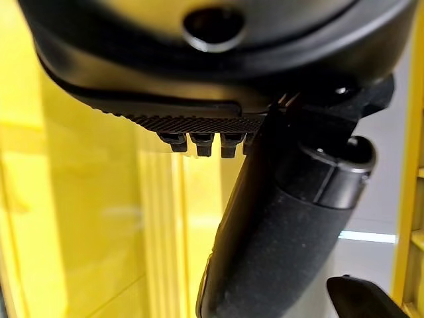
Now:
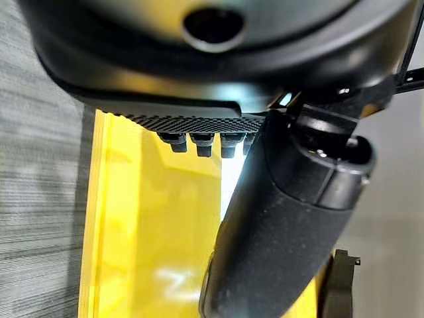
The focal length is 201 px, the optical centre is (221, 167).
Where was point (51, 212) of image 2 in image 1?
out of view
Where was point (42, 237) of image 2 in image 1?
out of view
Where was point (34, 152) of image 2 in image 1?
out of view
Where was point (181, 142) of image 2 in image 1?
on the gripper
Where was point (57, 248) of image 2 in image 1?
out of view
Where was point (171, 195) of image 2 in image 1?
hidden
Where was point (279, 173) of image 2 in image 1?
on the gripper
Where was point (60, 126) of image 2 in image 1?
out of view
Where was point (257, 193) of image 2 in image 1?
on the gripper
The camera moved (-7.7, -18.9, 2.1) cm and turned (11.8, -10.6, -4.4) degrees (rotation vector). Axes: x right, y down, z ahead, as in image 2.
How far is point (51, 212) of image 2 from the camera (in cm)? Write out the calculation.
Match in image 1: out of view, so can't triangulate
Estimated depth ≈ 52.3 cm
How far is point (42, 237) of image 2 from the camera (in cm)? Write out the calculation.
Match in image 1: out of view, so can't triangulate
Estimated depth ≈ 50.5 cm
